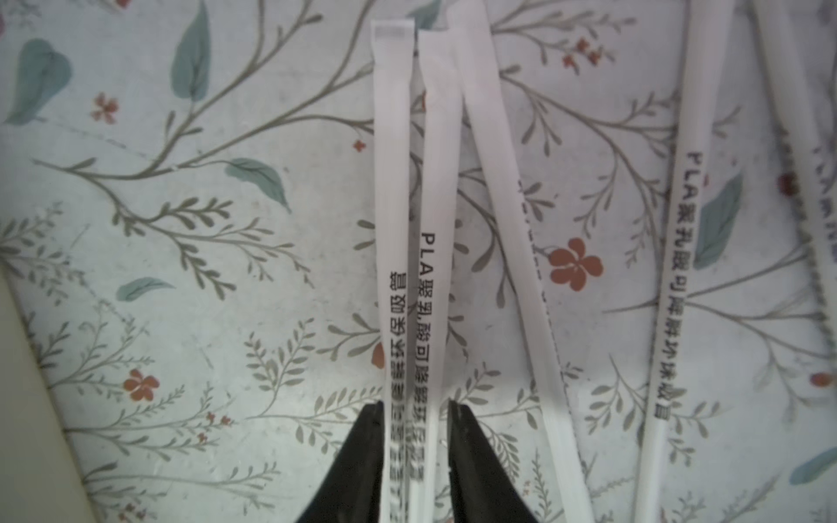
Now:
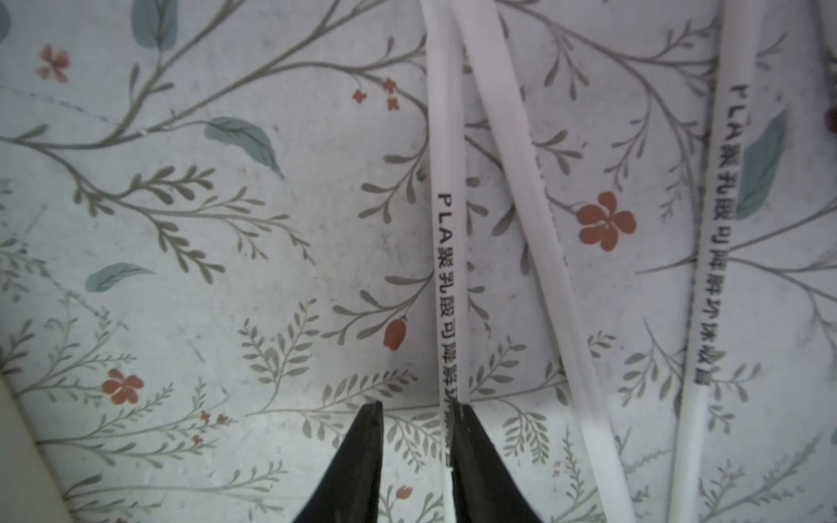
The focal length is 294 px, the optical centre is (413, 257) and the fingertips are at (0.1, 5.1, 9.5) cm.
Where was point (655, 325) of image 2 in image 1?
[620, 361]
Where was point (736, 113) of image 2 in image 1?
[691, 176]
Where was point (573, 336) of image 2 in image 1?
[547, 363]
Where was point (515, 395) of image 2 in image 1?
[488, 417]
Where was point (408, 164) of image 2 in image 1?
[399, 206]
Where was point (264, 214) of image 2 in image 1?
[272, 242]
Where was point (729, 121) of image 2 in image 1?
[685, 183]
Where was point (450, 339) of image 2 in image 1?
[423, 362]
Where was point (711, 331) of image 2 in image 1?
[668, 370]
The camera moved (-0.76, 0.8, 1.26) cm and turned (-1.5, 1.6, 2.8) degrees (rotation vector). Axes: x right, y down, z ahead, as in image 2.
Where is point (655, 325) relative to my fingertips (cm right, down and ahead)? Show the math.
Same point in image 1: (620, 361)
Lens distortion: small
Without the rotation = (620, 361) rotated by (1.5, -1.6, -2.8) degrees = (611, 341)
Parallax in x = 611 - 655 = -44 px
Pixels from centre = 611 - 413 = 198 px
Depth = (focal length × move right - pixels from centre × move ahead) / parallax = (294 × (-0.76) - 198 × 1.26) / (-44) = (-223.44 - 249.48) / (-44) = -472.92 / (-44) = 10.7 cm
Right of the camera ≈ 8.8 cm
Down from the camera ≈ 2.3 cm
Offset = (right, down, depth) - fingertips = (8.8, 2.3, 10.7) - (0.1, 5.1, 9.5) = (8.7, -2.8, 1.2) cm
If I closed now, would that point be between the fingertips? no
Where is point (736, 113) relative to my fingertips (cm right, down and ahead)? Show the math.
Same point in image 1: (691, 176)
Lens distortion: small
Without the rotation = (691, 176) rotated by (1.5, -1.6, -2.8) degrees = (674, 157)
Parallax in x = 674 - 736 = -62 px
Pixels from centre = 674 - 413 = 261 px
Depth = (focal length × move right - pixels from centre × move ahead) / parallax = (294 × (-0.76) - 261 × 1.26) / (-62) = (-223.44 - 328.86) / (-62) = -552.3 / (-62) = 8.9 cm
Right of the camera ≈ 9.8 cm
Down from the camera ≈ -4.1 cm
Offset = (right, down, depth) - fingertips = (9.8, -4.1, 8.9) - (0.1, 5.1, 9.5) = (9.7, -9.2, -0.6) cm
If I closed now, would that point be between the fingertips? no
